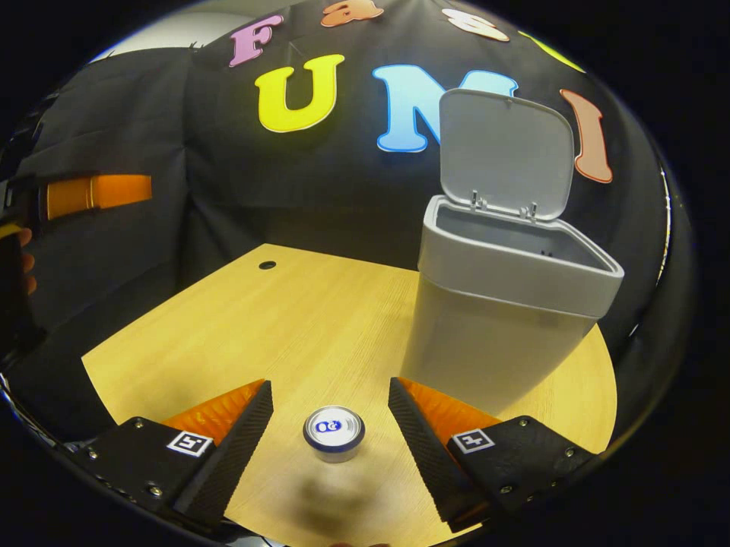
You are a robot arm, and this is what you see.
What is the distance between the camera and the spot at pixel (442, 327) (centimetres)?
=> 21.3 centimetres.
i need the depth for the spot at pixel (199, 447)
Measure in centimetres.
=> 4.8 centimetres.
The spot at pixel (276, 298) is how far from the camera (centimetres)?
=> 54.4 centimetres.
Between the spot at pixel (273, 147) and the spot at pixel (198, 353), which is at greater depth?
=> The spot at pixel (273, 147).
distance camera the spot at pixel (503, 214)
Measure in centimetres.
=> 30.4 centimetres.
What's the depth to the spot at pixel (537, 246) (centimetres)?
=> 30.1 centimetres.
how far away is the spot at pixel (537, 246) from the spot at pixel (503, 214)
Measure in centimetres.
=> 7.9 centimetres.
